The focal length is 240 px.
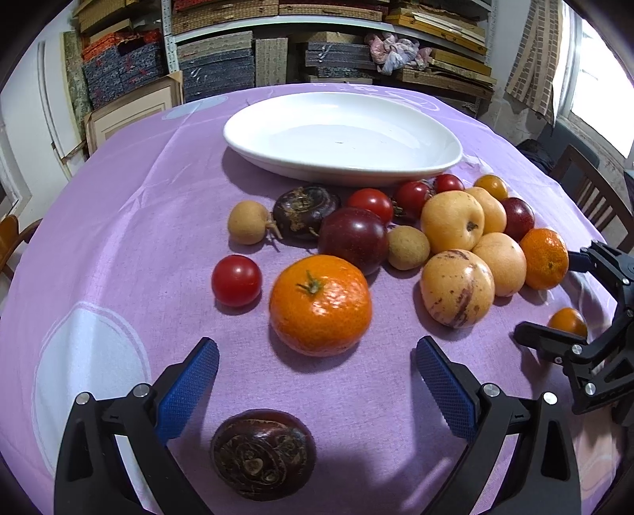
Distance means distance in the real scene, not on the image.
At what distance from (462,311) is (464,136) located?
40.1 cm

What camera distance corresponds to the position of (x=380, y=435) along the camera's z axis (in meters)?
0.091

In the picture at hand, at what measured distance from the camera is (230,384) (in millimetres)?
104

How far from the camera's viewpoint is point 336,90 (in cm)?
46.4

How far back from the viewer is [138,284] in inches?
5.33

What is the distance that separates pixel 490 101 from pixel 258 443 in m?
2.025

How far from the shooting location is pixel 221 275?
4.48 inches

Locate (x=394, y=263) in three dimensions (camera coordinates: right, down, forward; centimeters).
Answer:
(4.5, -0.4, 14.0)

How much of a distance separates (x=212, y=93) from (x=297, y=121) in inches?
44.95

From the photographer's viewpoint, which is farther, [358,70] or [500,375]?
[358,70]

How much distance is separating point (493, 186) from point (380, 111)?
211mm

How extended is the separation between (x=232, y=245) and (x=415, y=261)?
0.117 meters

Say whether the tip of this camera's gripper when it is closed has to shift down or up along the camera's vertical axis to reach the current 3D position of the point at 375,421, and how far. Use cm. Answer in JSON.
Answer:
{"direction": "down", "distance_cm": 3.6}

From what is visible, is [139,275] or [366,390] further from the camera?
[139,275]

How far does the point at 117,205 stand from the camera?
192 millimetres

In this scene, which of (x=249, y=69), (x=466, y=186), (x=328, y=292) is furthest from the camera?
(x=249, y=69)

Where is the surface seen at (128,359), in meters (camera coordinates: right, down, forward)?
(-0.112, 0.052, 0.104)

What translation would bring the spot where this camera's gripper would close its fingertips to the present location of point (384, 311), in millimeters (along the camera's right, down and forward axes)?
(37, -12, 0)

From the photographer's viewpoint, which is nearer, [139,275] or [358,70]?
[139,275]

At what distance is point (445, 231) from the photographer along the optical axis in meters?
0.129

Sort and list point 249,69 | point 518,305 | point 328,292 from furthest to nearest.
point 249,69, point 518,305, point 328,292

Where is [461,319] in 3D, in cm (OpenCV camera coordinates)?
(7.2, 2.5, 10.6)

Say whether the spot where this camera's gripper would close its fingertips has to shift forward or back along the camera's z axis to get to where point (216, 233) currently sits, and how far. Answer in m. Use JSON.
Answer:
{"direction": "forward", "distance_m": 0.033}

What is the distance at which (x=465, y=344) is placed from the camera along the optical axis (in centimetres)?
11.8

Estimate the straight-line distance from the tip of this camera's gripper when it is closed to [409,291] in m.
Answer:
0.059

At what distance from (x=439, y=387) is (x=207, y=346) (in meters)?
0.102

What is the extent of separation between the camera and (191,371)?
82 mm
